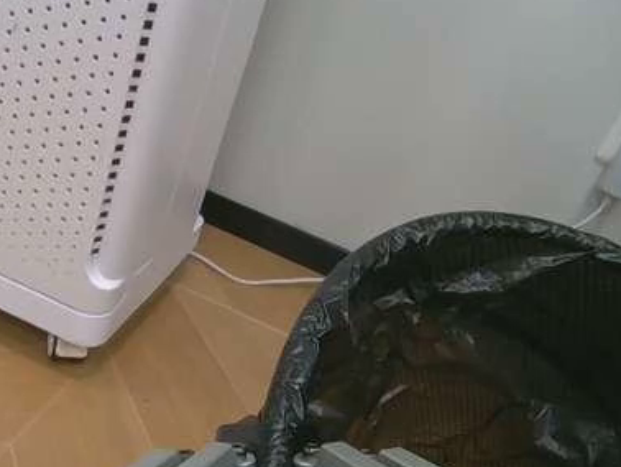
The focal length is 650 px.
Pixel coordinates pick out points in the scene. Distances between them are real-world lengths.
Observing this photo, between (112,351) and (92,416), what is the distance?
0.120m

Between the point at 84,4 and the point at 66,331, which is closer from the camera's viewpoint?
the point at 84,4

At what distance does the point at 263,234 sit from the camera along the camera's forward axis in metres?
1.149

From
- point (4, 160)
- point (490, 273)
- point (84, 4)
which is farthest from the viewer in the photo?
point (4, 160)

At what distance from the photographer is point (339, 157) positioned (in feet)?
3.560

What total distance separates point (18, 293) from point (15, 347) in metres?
0.092

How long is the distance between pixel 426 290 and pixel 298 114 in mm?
856

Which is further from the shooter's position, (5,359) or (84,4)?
(5,359)

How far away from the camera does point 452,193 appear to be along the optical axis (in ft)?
3.496

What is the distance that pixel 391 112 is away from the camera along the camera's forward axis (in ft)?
3.428

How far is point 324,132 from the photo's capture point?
1077 mm

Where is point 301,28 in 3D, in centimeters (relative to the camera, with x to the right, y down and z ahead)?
(-1.6, -31.5, 103.2)

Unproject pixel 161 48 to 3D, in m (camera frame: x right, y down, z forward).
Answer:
(-0.126, -0.155, 0.548)

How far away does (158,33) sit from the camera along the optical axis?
1.776 feet

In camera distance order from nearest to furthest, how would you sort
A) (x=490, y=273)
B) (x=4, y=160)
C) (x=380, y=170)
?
(x=490, y=273) < (x=4, y=160) < (x=380, y=170)

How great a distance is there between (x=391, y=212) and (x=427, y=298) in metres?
0.851

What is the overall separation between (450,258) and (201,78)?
455 millimetres

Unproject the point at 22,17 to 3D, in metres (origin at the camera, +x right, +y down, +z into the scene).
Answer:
(-0.249, -0.187, 0.548)

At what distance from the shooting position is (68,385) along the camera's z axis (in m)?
0.680

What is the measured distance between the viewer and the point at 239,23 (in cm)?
70.6

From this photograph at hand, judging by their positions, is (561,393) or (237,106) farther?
(237,106)

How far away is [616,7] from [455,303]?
0.835 metres

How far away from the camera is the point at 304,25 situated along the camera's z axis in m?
1.029
